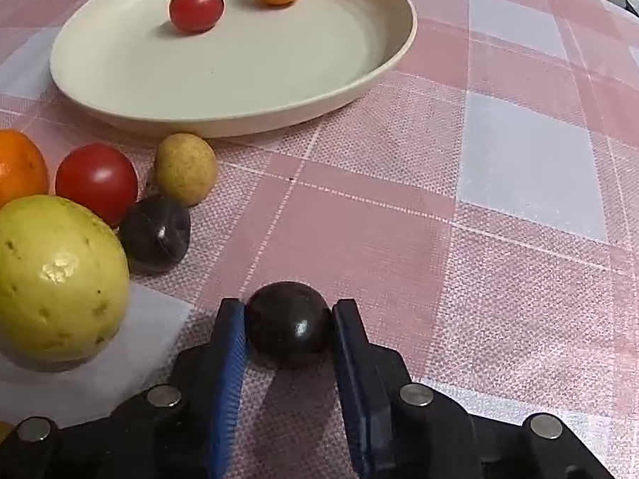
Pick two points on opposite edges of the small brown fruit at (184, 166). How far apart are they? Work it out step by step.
Actual size ≈ 2.5 cm
Endpoints: (155, 150), (215, 184)
Size in pixels = √((215 − 155)² + (184 − 150)²) = 69 px
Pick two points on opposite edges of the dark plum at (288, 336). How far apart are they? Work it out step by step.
Actual size ≈ 2.5 cm
Endpoints: (288, 281), (288, 368)
Size in pixels = 368 − 281 = 87 px
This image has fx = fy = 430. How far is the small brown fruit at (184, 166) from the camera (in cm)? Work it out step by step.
Distance from the camera = focal length × actual size / size in pixels = 430 × 2.5 / 69 = 15.6 cm
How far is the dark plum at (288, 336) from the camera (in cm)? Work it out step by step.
Distance from the camera = focal length × actual size / size in pixels = 430 × 2.5 / 87 = 12.4 cm
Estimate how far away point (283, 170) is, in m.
0.176
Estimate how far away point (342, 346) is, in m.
0.097
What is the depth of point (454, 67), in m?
0.220
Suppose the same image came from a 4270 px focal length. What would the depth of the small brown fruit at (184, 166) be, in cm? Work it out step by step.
Distance from the camera = focal length × actual size / size in pixels = 4270 × 2.5 / 69 = 154.7 cm
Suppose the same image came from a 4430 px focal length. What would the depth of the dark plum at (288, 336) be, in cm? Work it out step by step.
Distance from the camera = focal length × actual size / size in pixels = 4430 × 2.5 / 87 = 127.3 cm
